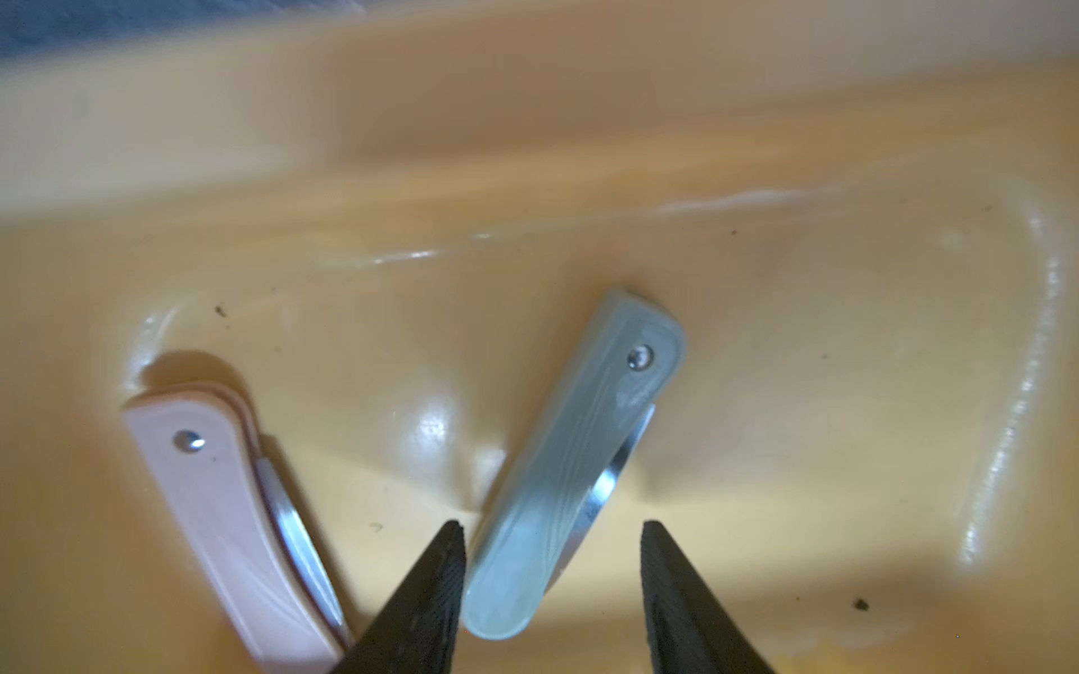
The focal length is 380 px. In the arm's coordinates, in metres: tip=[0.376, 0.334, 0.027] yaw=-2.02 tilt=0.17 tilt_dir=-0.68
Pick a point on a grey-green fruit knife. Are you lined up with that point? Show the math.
Grey-green fruit knife: pixel (554, 467)
Spot straight below the gripper: (548, 534)
Error right in the picture ≈ 0.002 m
Error up in the picture ≈ 0.017 m
Picture right, in the arm's axes = (cos(yaw), sin(yaw)) = (cos(-2.02), sin(-2.02)) = (-0.434, -0.901)
Picture up, in the arm's axes = (-sin(yaw), cos(yaw)) = (0.901, -0.434)
Move = error right × picture right + error up × picture up = 0.002 × (-0.434, -0.901) + 0.017 × (0.901, -0.434) = (0.014, -0.009) m
New position = tip + move = (0.376, 0.334) + (0.014, -0.009) = (0.390, 0.325) m
Length of the move = √(0.014² + (-0.009)²) = 0.017 m
Lined up (within 0.02 m)? 0.017 < 0.02, so yes
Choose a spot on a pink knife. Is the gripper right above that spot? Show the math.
Pink knife: pixel (215, 515)
Spot straight below the gripper: (548, 534)
Error right in the picture ≈ -0.085 m
Error up in the picture ≈ 0.004 m
Picture right, in the arm's axes = (cos(yaw), sin(yaw)) = (cos(-2.02), sin(-2.02)) = (-0.434, -0.901)
Picture up, in the arm's axes = (-sin(yaw), cos(yaw)) = (0.901, -0.434)
Move = error right × picture right + error up × picture up = -0.085 × (-0.434, -0.901) + 0.004 × (0.901, -0.434) = (0.040, 0.075) m
New position = tip + move = (0.376, 0.334) + (0.040, 0.075) = (0.416, 0.409) m
Length of the move = √(0.040² + 0.075²) = 0.085 m
Lined up (within 0.02 m)? 0.085 ≥ 0.02, so no
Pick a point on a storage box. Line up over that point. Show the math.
Storage box: pixel (819, 280)
Spot straight below the gripper: (548, 534)
Error right in the picture ≈ 0.066 m
Error up in the picture ≈ 0.059 m
Picture right, in the arm's axes = (cos(yaw), sin(yaw)) = (cos(-2.02), sin(-2.02)) = (-0.434, -0.901)
Picture up, in the arm's axes = (-sin(yaw), cos(yaw)) = (0.901, -0.434)
Move = error right × picture right + error up × picture up = 0.066 × (-0.434, -0.901) + 0.059 × (0.901, -0.434) = (0.025, -0.085) m
New position = tip + move = (0.376, 0.334) + (0.025, -0.085) = (0.401, 0.249) m
Length of the move = √(0.025² + (-0.085)²) = 0.089 m
Lined up before the move (within 0.02 m)? 0.089 ≥ 0.02, so no
